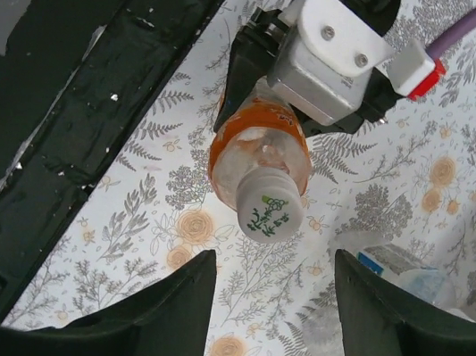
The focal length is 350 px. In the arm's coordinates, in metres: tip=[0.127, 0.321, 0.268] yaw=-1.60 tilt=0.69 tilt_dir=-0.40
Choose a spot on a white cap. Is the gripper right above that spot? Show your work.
White cap: pixel (269, 200)
Going straight down, the gripper lands at: (264, 245)
Offset right in the image ~ 0.000 m
Offset up in the image ~ 0.023 m
Image right, in the arm's axes = (cos(yaw), sin(yaw)) = (cos(-1.60), sin(-1.60)) = (-0.029, -1.000)
Image up, in the arm's axes = (-sin(yaw), cos(yaw)) = (1.000, -0.029)
Move = offset right * image right + offset up * image up = 0.000 * (-0.029, -1.000) + 0.023 * (1.000, -0.029) = (0.023, -0.001) m
New position = tip + move = (0.127, 0.321) + (0.023, -0.001) = (0.150, 0.320) m
Distance to move = sqrt(0.023**2 + (-0.001)**2) = 0.023 m
Lined up (within 0.02 m)? 0.023 >= 0.02, so no
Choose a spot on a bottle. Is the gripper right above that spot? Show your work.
Bottle: pixel (258, 163)
Going straight down, the gripper lands at: (264, 245)
Offset right in the image ~ 0.002 m
Offset up in the image ~ 0.036 m
Image right, in the arm's axes = (cos(yaw), sin(yaw)) = (cos(-1.60), sin(-1.60)) = (-0.029, -1.000)
Image up, in the arm's axes = (-sin(yaw), cos(yaw)) = (1.000, -0.029)
Move = offset right * image right + offset up * image up = 0.002 * (-0.029, -1.000) + 0.036 * (1.000, -0.029) = (0.036, -0.003) m
New position = tip + move = (0.127, 0.321) + (0.036, -0.003) = (0.163, 0.318) m
Distance to move = sqrt(0.036**2 + (-0.003)**2) = 0.036 m
Lined up (within 0.02 m)? 0.036 >= 0.02, so no
